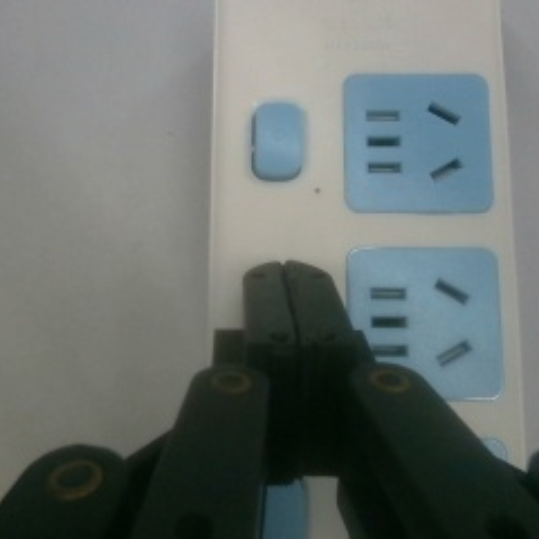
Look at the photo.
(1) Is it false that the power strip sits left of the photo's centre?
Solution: yes
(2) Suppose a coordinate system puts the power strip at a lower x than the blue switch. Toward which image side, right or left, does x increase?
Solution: left
